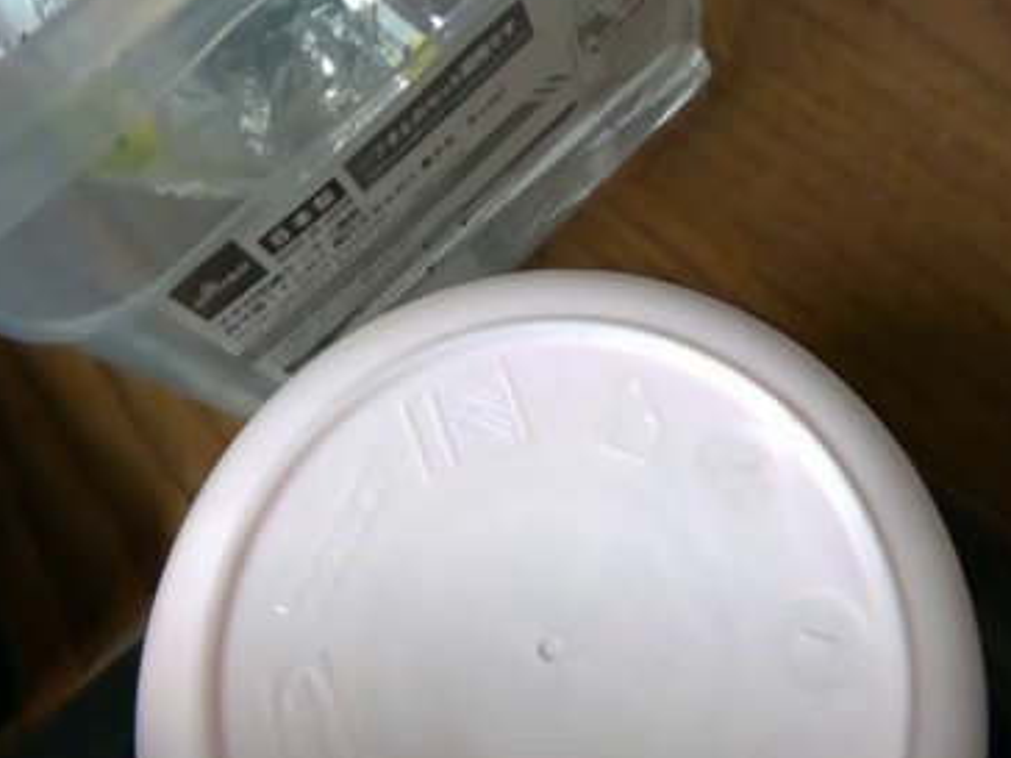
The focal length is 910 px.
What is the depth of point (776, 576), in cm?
6.5
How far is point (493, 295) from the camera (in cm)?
7.5
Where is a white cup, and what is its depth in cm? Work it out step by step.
Location: (559, 576)
Edges: (176, 546), (951, 546)
Apparent span = 951 − 176 = 775 px
True span ≈ 5.9 cm
Depth = focal length × true span / apparent span = 910 × 5.9 / 775 = 6.9 cm
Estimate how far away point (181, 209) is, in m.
0.093
